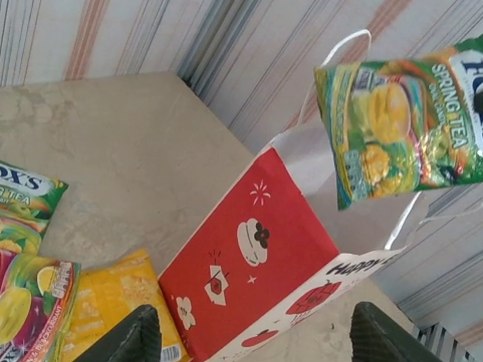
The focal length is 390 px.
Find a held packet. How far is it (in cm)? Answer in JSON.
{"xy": [415, 119], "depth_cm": 30.2}
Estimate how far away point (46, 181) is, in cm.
47.1
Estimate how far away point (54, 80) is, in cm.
62.8
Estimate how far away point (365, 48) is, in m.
0.691
